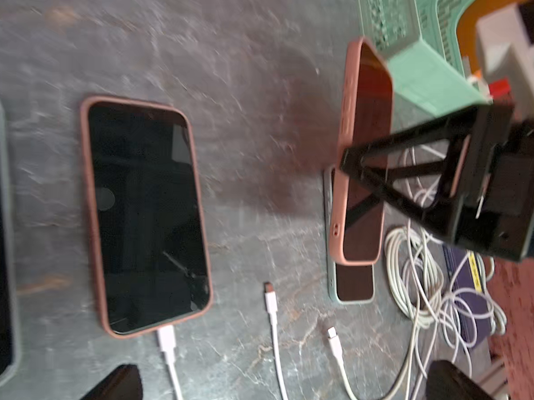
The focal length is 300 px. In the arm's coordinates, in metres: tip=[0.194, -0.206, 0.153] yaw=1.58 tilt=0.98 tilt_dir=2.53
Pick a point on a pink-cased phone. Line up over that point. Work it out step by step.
Pink-cased phone: at (368, 85)
Spot straight below the gripper: (144, 335)
Offset right in the image ≈ 0.107 m
Offset up in the image ≈ 0.167 m
Image right, in the arm's axes = (cos(yaw), sin(yaw)) = (cos(1.58), sin(1.58)) = (-0.009, 1.000)
Image up, in the arm's axes = (-sin(yaw), cos(yaw)) = (-1.000, -0.009)
Move = offset right * image right + offset up * image up = 0.107 * (-0.009, 1.000) + 0.167 * (-1.000, -0.009) = (-0.168, 0.105) m
Goal = tip + move = (0.194, -0.206) + (-0.168, 0.105) = (0.026, -0.101) m
Distance to move = sqrt((-0.168)^2 + 0.105^2) = 0.198 m
Already lined up (within 0.02 m)? 0.198 >= 0.02, so no
